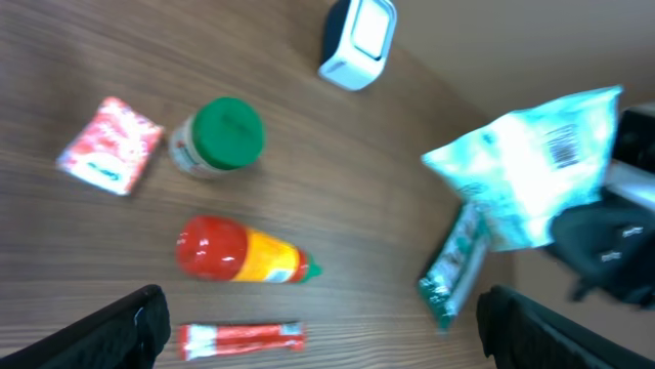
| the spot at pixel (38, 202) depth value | 10.6 in |
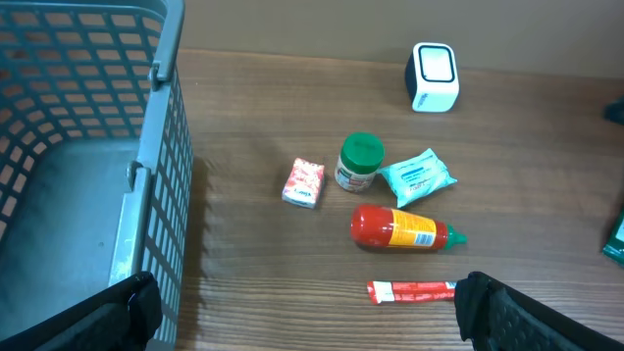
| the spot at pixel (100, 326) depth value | 2.8 in |
